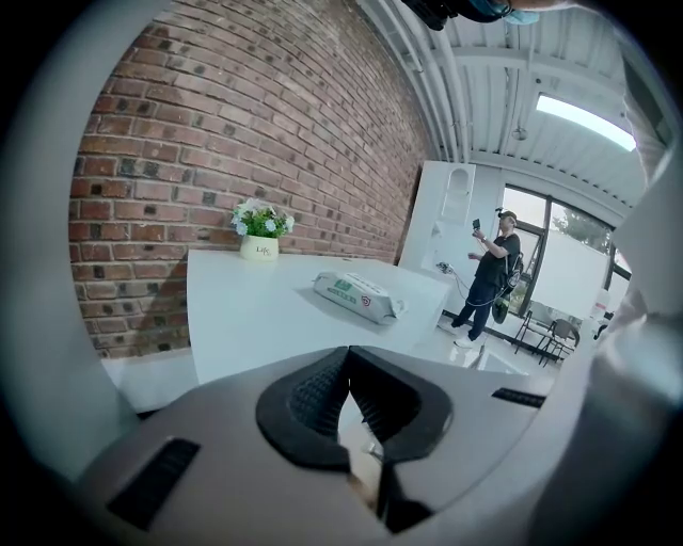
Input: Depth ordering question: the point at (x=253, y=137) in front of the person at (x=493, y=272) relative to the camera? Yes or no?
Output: Yes
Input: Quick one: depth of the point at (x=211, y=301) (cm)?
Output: Approx. 20.6 centimetres
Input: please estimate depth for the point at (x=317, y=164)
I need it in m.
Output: Approx. 0.646 metres
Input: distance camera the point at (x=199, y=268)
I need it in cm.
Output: Approx. 29.9 centimetres
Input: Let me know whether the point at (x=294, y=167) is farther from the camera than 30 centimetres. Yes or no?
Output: Yes
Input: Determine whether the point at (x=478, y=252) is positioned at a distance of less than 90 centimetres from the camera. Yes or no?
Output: No
